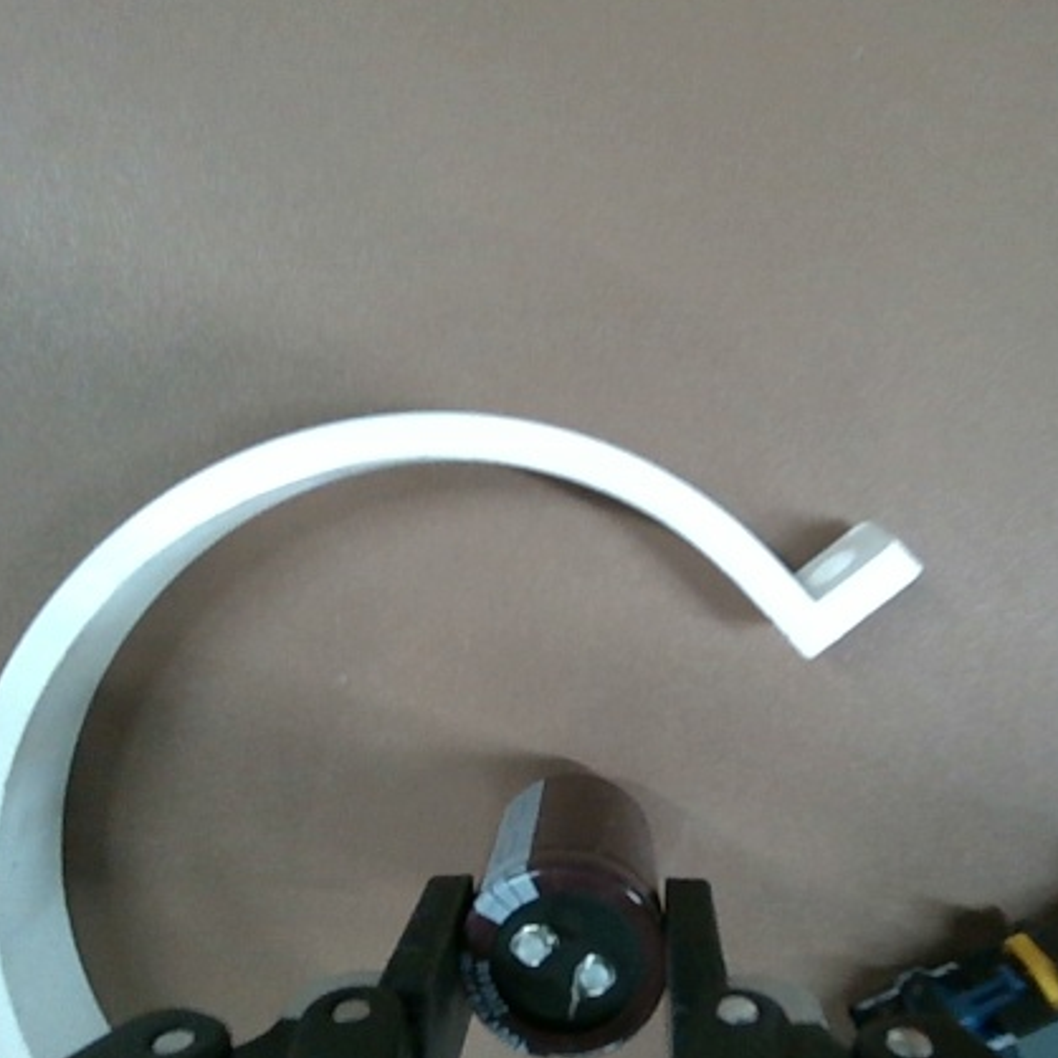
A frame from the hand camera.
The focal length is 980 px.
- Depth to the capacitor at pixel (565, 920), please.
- 14.0 cm
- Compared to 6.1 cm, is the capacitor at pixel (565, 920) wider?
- no
